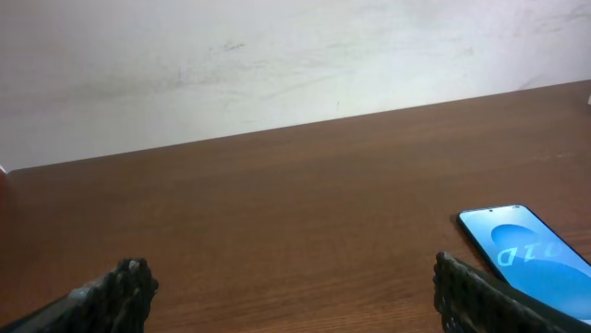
- How far must the fingertips go to be at the phone?
- Looks like 28.4 centimeters.
